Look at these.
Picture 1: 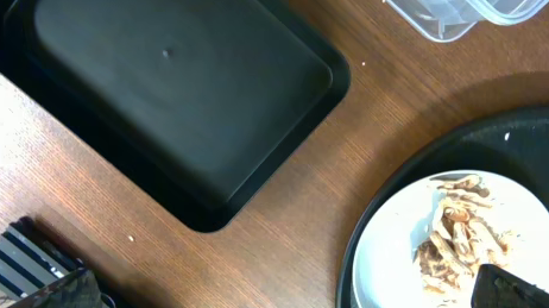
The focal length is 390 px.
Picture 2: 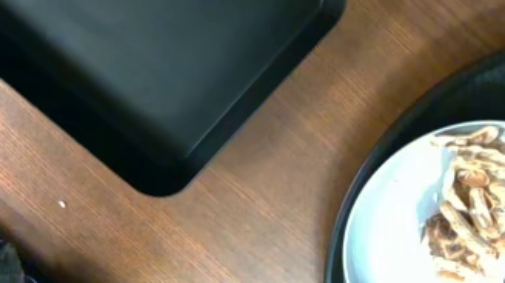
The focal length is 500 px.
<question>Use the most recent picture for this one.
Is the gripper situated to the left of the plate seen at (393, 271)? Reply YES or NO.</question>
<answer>YES</answer>
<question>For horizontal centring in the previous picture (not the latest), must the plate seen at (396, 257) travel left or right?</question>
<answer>left</answer>
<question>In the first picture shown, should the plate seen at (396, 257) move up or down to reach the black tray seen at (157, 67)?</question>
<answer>up</answer>
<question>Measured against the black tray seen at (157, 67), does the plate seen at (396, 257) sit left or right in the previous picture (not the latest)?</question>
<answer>right</answer>
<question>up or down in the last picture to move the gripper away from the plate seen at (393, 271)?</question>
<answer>up</answer>
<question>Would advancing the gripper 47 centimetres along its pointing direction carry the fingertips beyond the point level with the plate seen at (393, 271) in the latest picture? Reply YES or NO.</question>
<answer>YES</answer>
